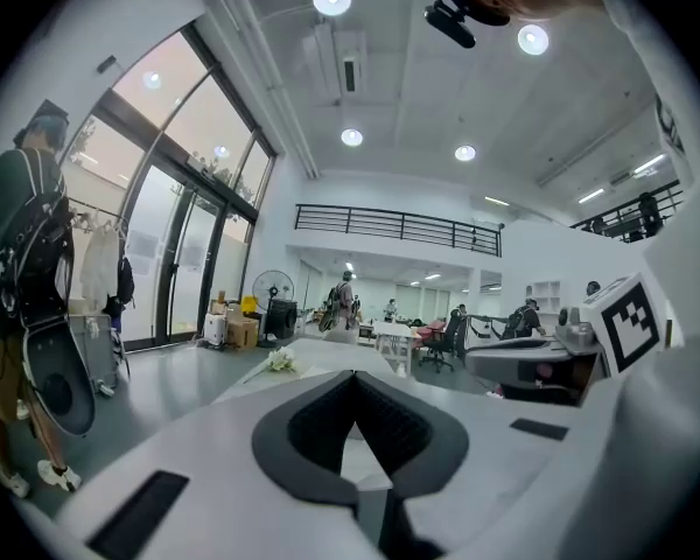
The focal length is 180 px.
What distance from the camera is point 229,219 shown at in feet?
9.73

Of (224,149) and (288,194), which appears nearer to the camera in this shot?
(224,149)

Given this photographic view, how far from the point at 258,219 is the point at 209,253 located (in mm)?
1537

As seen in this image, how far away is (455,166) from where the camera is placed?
15.220 feet

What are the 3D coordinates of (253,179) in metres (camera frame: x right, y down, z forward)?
(-2.209, -2.329, 3.476)

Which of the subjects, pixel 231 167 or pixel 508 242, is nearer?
pixel 231 167

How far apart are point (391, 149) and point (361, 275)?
16.582ft

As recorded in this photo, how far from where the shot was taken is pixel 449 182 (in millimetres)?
4692

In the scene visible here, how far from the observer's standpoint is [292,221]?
16.479 ft

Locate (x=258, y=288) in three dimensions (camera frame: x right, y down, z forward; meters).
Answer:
(-1.822, 0.167, 3.289)

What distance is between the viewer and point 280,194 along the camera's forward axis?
4113mm

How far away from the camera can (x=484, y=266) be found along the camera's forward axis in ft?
14.54

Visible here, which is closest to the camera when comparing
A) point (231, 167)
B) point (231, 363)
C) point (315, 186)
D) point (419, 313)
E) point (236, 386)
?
point (236, 386)

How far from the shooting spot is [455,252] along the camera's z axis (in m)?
4.55

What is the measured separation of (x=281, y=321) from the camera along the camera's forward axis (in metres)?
3.77

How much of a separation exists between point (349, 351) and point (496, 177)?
7.18m

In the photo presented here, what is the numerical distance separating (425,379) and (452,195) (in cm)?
544.1

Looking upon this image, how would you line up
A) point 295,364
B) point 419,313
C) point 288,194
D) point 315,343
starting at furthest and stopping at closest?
point 419,313
point 288,194
point 315,343
point 295,364

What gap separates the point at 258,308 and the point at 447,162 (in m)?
6.84

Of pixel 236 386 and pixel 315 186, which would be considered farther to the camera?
pixel 315 186

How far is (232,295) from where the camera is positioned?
3338 mm

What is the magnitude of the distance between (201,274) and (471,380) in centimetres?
497.0

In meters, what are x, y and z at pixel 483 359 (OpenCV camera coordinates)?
(0.128, 0.076, 0.135)
